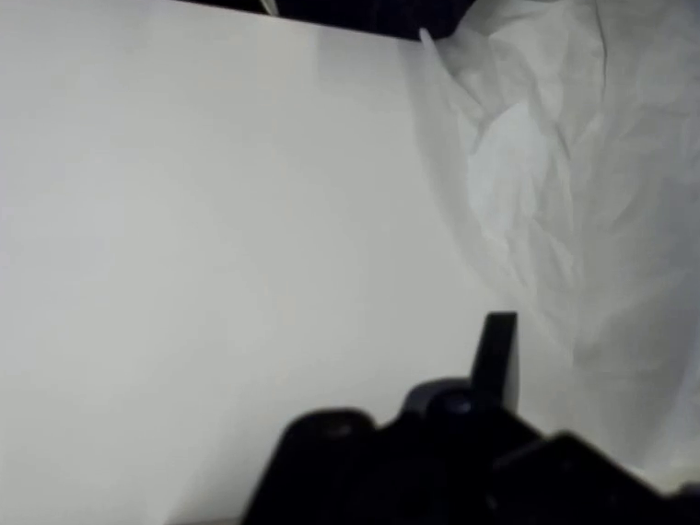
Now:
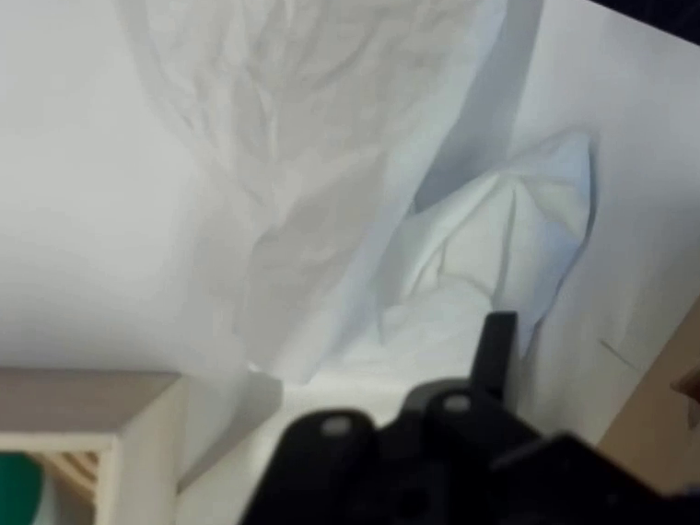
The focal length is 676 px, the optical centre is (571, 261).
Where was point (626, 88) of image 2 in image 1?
out of view
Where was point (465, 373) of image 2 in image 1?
out of view
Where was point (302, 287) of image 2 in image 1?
[645, 392]
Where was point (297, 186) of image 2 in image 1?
[610, 309]
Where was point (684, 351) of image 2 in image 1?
out of view
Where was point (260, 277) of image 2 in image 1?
[596, 389]
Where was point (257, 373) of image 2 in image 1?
hidden
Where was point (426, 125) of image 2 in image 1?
out of view
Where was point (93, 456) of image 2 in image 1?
out of view
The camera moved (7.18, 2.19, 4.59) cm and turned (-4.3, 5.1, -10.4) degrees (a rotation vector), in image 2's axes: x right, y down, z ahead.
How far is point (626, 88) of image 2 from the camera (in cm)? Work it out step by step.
Same point in image 1: out of view, so can't triangulate
Estimated depth ≈ 26.1 cm
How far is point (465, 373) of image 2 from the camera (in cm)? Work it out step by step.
Same point in image 1: out of view, so can't triangulate
Estimated depth ≈ 21.9 cm
